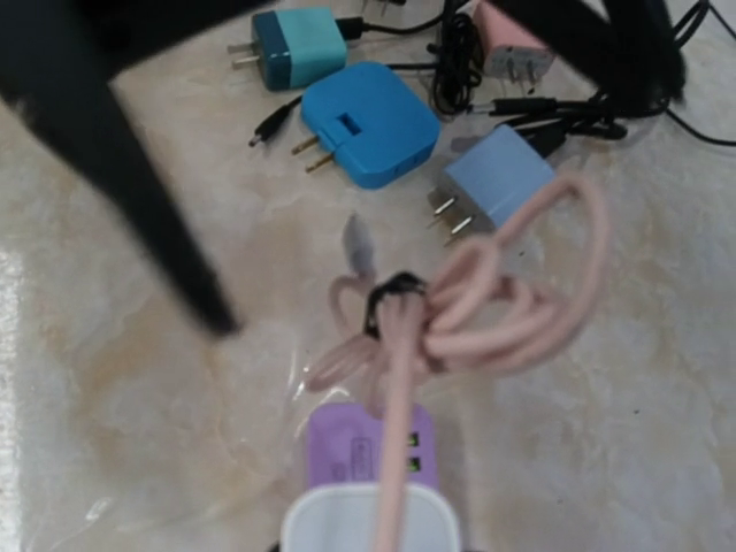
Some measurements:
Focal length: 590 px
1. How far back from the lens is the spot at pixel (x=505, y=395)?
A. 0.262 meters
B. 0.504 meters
A. 0.262 meters
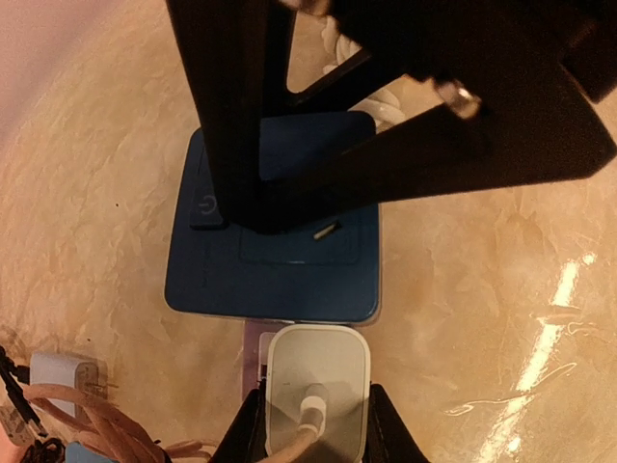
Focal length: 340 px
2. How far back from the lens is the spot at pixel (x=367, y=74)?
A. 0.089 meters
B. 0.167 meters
A. 0.089 meters
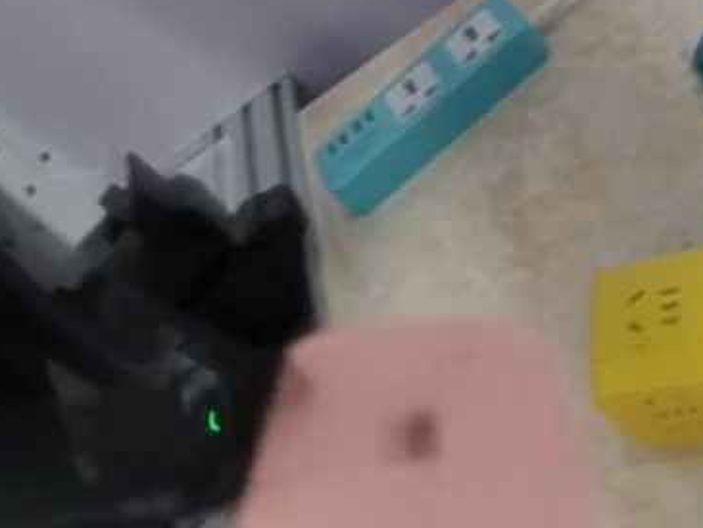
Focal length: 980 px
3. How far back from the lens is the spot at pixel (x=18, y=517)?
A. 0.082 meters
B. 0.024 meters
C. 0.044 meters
A. 0.082 meters
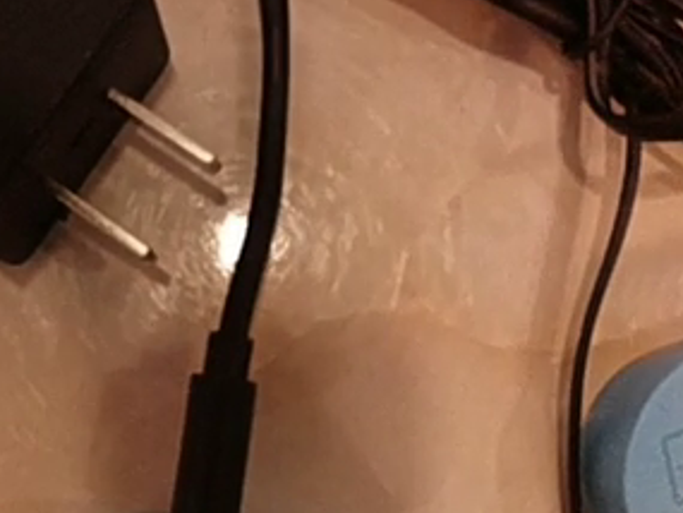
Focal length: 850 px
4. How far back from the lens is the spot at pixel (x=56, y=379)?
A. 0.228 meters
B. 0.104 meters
B. 0.104 meters
